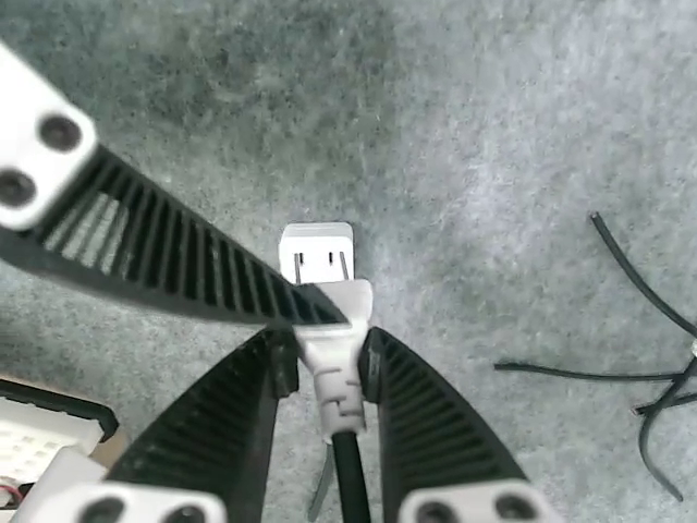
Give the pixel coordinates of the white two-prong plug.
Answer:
(340, 300)

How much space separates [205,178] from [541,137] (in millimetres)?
138

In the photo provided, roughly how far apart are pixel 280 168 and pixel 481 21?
9.4 centimetres

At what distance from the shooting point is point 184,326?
23.2 cm

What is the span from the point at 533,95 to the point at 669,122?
5.9cm

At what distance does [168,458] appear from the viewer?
82 millimetres

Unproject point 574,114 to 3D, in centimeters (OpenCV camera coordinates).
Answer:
(8.6, -5.9, 19.7)

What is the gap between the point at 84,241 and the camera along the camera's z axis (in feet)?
0.257

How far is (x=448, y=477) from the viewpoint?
8.1cm

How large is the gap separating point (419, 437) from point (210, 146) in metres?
0.150

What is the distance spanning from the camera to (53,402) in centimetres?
24.5

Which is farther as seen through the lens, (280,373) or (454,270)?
(454,270)

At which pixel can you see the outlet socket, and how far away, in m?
[317, 251], 0.197 m

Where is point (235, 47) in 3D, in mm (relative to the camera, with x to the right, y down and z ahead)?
(-45, -79, 182)

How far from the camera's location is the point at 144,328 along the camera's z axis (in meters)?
0.231

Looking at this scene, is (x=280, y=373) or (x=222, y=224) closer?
(x=280, y=373)

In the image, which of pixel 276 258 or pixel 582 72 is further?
pixel 276 258

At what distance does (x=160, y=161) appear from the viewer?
0.653 feet

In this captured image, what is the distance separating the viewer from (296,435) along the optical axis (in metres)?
0.259
